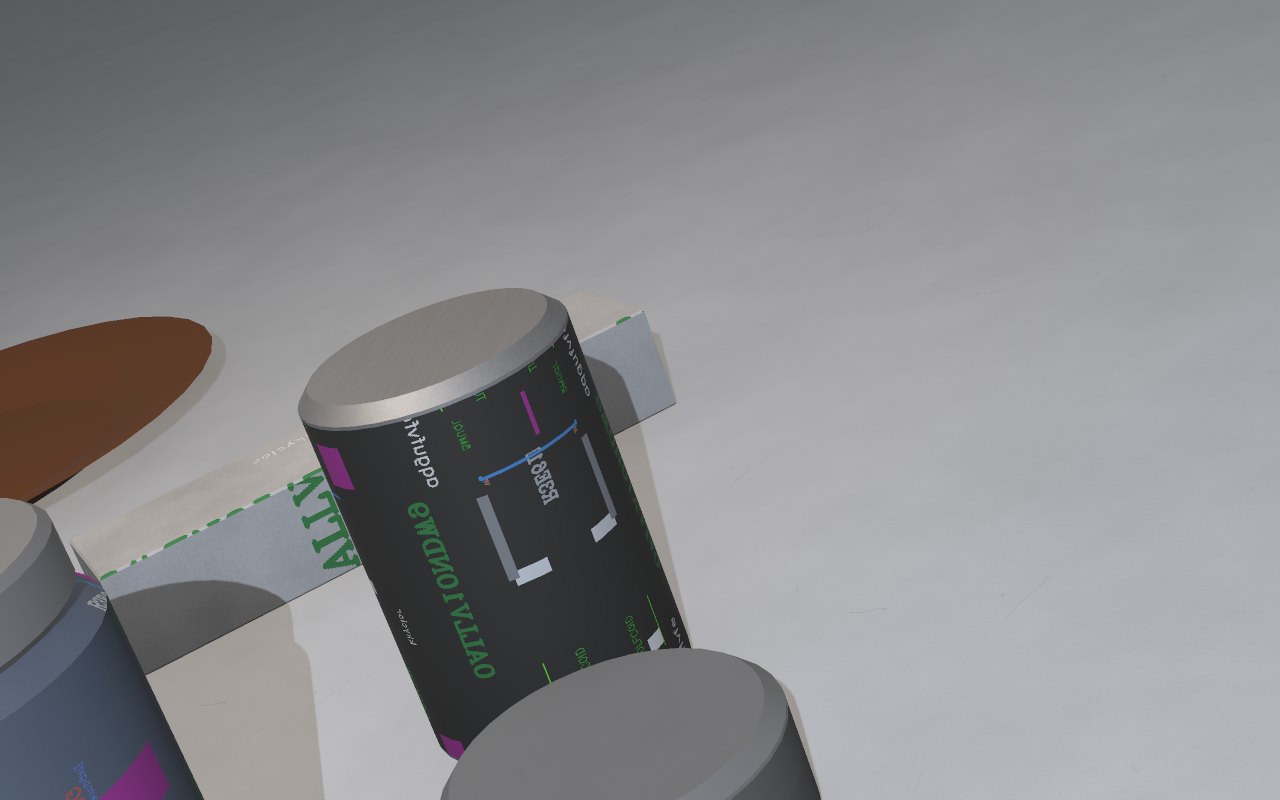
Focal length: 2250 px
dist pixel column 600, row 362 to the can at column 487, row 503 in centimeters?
~22.4 cm
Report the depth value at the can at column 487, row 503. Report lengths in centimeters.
~55.8 cm
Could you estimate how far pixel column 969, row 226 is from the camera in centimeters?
~86.0 cm
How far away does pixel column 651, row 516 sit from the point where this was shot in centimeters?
~71.3 cm
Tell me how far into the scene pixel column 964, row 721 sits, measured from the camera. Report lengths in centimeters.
~54.3 cm
